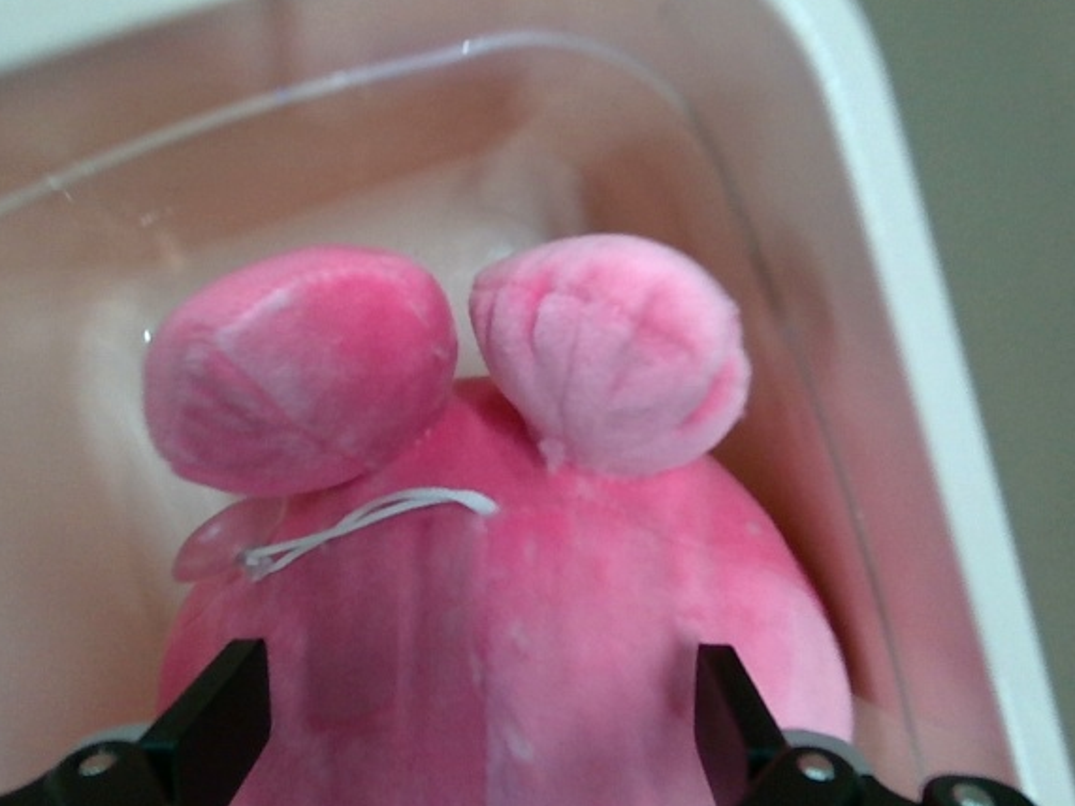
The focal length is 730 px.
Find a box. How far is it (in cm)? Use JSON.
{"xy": [162, 115], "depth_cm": 15.1}
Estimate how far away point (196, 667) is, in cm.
16.7
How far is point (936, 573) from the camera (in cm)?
15.5
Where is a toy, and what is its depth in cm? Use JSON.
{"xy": [481, 567], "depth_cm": 16.4}
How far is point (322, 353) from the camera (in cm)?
15.0
